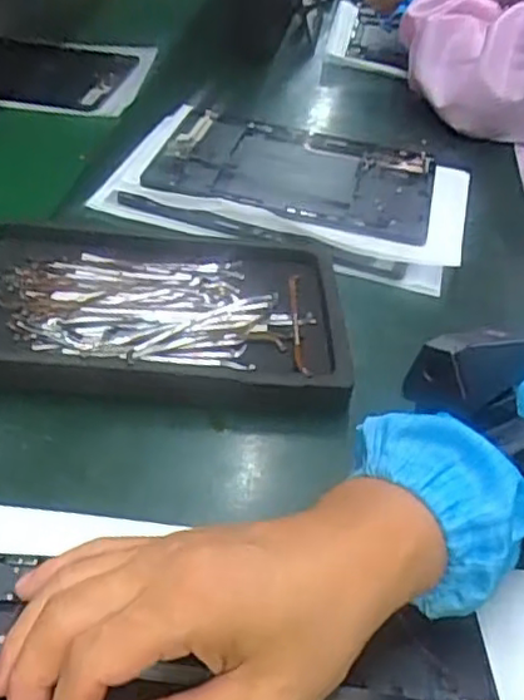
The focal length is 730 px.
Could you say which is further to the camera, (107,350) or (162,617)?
(107,350)

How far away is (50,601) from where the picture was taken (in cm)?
26.5

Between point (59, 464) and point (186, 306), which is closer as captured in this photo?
point (59, 464)

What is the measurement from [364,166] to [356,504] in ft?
1.458

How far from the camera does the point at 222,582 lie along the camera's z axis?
256mm

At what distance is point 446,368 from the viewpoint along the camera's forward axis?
318mm

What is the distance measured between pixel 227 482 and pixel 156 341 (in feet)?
0.344

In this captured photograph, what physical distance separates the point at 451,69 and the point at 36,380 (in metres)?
0.577

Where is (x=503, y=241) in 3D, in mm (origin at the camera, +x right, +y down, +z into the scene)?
(206, -91, 646)

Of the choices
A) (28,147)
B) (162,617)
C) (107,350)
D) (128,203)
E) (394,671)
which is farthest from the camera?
(28,147)

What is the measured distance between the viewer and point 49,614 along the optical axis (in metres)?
0.259

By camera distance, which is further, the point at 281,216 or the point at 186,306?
the point at 281,216

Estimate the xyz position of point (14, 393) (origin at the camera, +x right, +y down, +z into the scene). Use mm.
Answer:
(-142, 25, 407)

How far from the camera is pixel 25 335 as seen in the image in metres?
0.431

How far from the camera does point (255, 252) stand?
545 millimetres

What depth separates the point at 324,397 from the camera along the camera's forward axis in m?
0.423

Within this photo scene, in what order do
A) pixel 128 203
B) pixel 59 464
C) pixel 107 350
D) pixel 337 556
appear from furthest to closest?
1. pixel 128 203
2. pixel 107 350
3. pixel 59 464
4. pixel 337 556

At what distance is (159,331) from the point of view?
1.468ft

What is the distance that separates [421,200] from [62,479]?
40.8 centimetres

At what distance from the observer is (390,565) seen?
287 millimetres

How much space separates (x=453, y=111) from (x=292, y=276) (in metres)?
0.358

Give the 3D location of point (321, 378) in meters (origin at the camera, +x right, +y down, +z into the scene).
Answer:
(0.035, 0.017, 0.428)

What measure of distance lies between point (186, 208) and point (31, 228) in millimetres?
127
